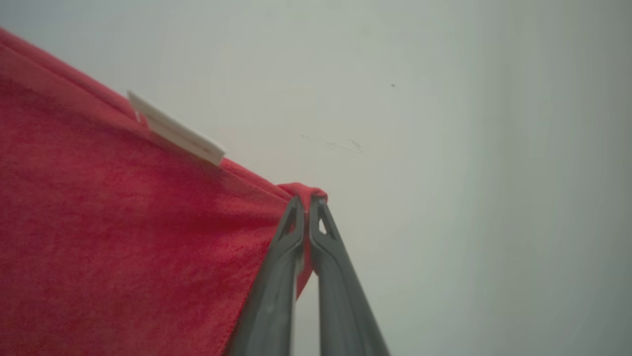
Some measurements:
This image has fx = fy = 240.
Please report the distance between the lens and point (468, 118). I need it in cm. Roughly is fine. around 42 centimetres
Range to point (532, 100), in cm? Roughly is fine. around 41 centimetres
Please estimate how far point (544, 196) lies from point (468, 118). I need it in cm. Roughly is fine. around 18 centimetres
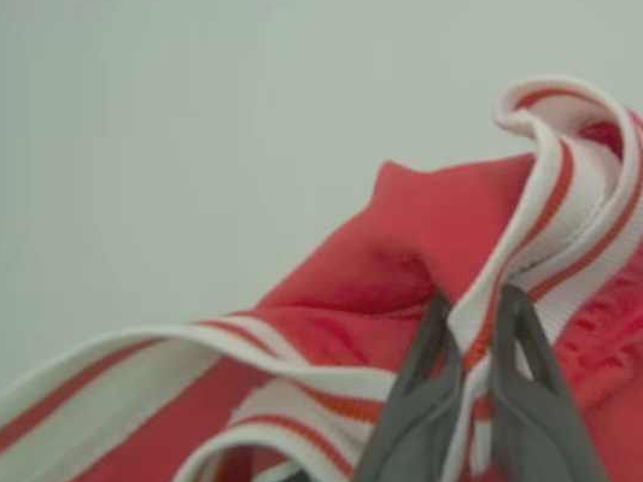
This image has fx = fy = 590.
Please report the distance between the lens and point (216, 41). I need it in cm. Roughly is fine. around 48 centimetres
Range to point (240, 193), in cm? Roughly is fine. around 49 centimetres
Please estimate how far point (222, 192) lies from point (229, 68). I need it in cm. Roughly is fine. around 9 centimetres
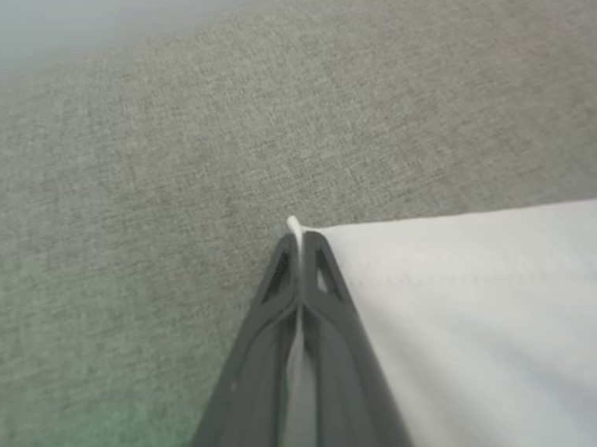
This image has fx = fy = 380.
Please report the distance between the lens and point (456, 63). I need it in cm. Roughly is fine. around 11 centimetres
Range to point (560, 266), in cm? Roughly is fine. around 9 centimetres
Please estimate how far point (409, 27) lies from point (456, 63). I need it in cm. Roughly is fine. around 2 centimetres
